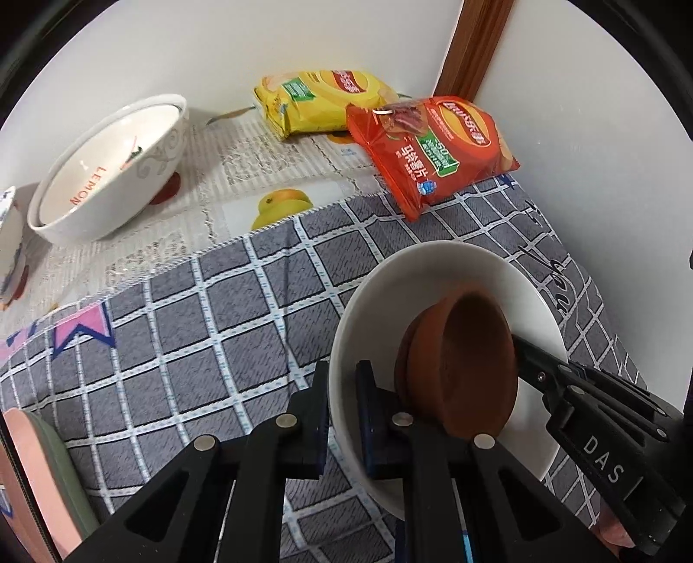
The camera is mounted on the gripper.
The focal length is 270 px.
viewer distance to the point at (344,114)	22.8 centimetres
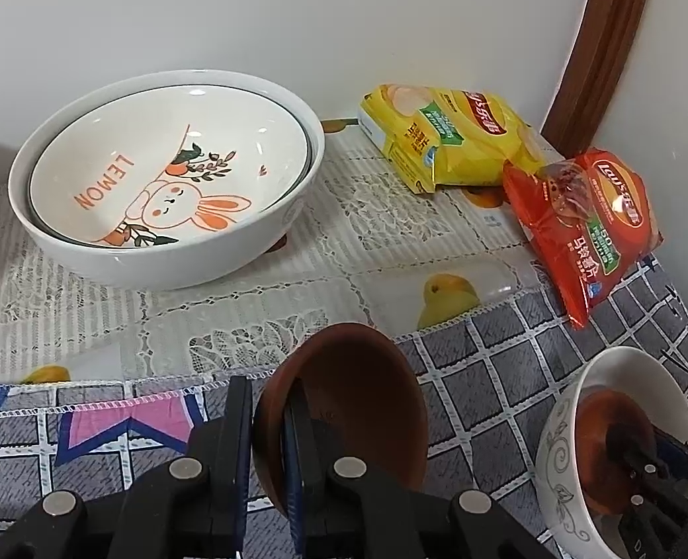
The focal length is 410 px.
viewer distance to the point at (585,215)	26.0 centimetres
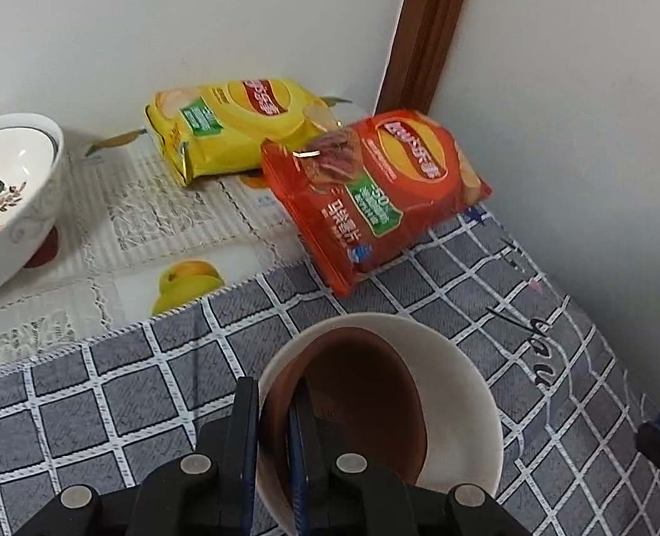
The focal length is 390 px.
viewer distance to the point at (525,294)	29.6 centimetres
